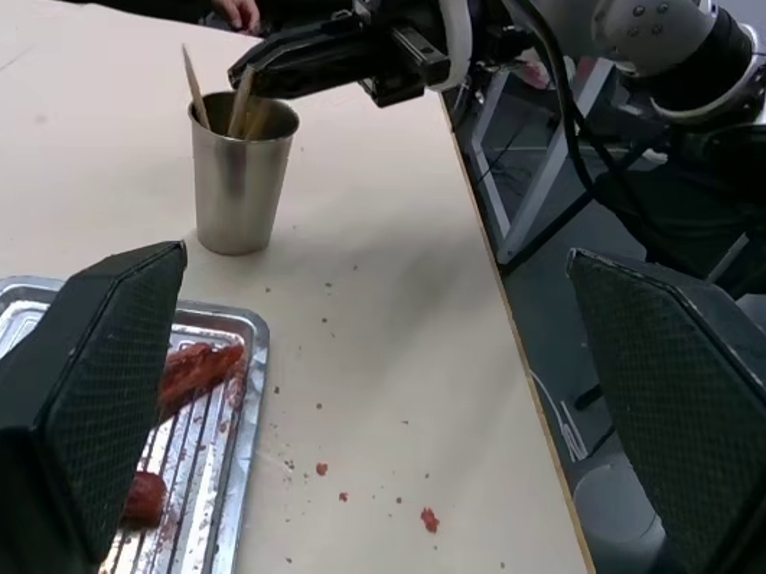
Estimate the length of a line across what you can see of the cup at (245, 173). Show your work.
Physical size ≈ 5.1 cm
Edge pixels: (194, 173), (284, 173)
Size in the image = 284 - 194 = 90 px
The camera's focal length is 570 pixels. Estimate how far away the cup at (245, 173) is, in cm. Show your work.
Depth = focal length · physical size / size in the image = 570 · 5.1 / 90 = 32.3 cm
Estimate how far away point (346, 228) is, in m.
0.392
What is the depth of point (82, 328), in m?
0.066
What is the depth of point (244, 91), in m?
0.300
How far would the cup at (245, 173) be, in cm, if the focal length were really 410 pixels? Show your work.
Depth = focal length · physical size / size in the image = 410 · 5.1 / 90 = 23.2 cm
